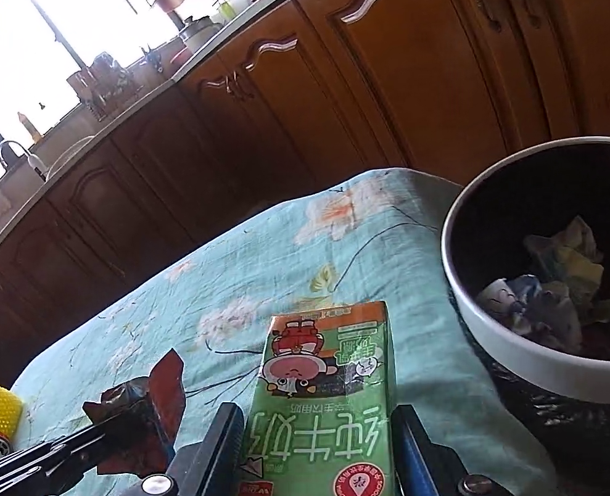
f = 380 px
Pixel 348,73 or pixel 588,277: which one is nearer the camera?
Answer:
pixel 588,277
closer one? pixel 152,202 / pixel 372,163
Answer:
pixel 372,163
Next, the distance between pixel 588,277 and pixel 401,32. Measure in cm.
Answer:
about 60.6 cm
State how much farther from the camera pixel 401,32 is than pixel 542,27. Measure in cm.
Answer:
about 20.7 cm
